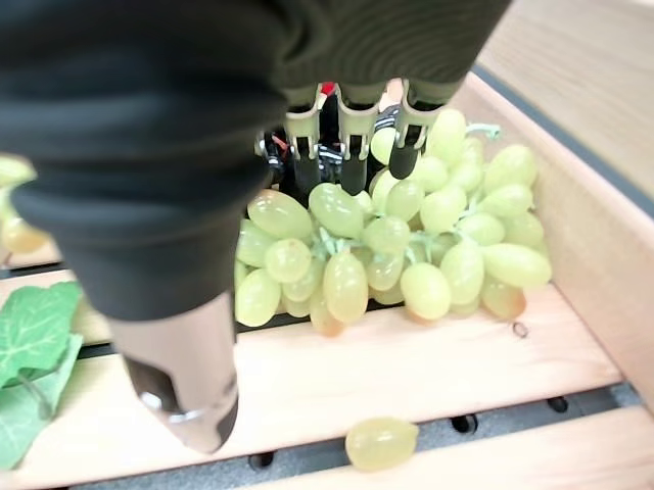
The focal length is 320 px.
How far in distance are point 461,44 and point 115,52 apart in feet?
0.209

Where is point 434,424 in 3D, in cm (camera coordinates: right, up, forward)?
(7.1, -9.5, 18.7)

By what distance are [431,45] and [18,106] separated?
2.78 inches

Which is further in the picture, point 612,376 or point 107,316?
point 612,376

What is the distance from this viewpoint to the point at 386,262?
0.192m

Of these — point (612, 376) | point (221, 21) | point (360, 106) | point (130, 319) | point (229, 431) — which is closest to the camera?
point (221, 21)

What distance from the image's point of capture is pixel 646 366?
0.579 ft

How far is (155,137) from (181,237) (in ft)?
0.057

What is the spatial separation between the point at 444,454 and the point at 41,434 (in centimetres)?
22.6

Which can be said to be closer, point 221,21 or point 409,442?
point 221,21

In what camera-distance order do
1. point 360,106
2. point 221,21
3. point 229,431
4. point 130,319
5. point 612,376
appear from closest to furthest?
point 221,21
point 130,319
point 229,431
point 360,106
point 612,376

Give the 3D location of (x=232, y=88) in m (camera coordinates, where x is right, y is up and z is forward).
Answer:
(-0.012, 0.026, 0.049)

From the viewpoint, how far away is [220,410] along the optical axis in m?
0.087

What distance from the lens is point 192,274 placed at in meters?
0.063

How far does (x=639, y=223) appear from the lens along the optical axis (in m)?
0.176

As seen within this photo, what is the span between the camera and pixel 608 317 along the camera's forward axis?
196 millimetres

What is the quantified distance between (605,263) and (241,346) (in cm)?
22.8

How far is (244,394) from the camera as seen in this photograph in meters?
0.193

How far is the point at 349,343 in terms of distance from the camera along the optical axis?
0.208 m

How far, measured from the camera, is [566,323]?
21.1 cm

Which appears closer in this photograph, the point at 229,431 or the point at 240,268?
the point at 229,431

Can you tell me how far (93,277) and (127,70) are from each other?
0.121ft

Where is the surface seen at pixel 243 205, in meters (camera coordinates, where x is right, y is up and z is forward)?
(-0.013, 0.010, 0.061)
